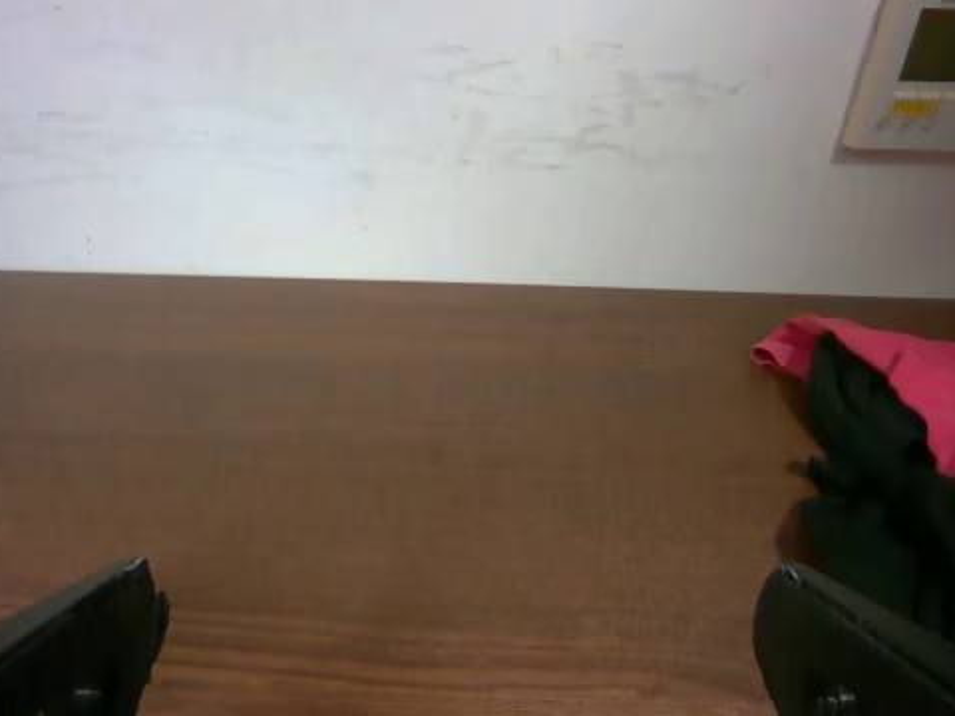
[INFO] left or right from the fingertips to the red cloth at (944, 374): Right
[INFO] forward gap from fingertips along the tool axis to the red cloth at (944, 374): 11.3 inches
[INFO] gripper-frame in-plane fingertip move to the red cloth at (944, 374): Right 11.8 inches; down 4.1 inches
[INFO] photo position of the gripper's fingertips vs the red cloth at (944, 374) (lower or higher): Lower
